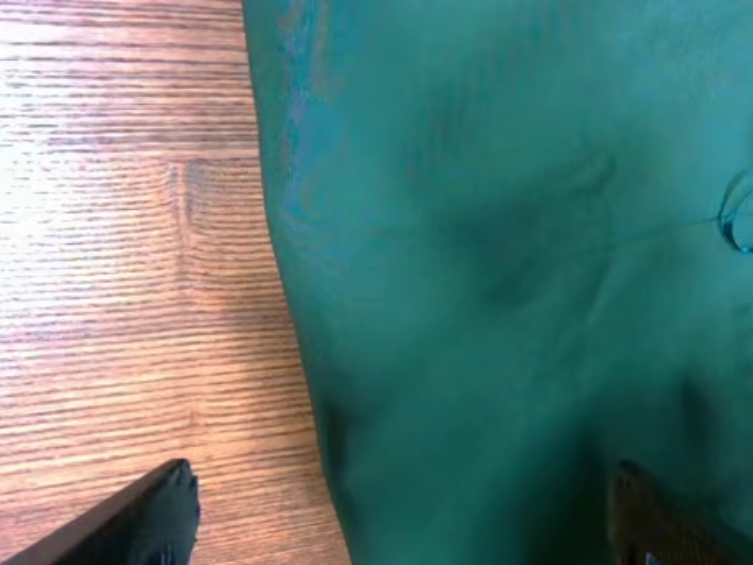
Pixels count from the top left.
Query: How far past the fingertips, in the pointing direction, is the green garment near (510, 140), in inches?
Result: 4.2 in
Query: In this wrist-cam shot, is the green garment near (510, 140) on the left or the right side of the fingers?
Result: Right
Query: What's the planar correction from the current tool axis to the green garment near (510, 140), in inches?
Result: 1.3 in to the right, then 1.7 in up
